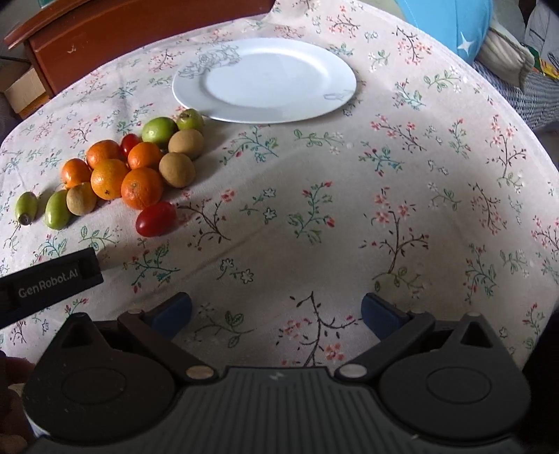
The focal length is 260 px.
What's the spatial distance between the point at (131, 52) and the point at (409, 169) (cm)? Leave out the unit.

42.5

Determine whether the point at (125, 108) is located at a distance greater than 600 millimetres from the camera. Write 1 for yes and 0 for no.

0

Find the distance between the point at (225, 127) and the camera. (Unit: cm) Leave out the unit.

21.9

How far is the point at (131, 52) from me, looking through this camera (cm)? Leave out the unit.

28.9

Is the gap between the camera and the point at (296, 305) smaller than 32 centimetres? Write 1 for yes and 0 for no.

1

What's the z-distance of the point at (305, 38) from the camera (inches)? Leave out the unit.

12.5

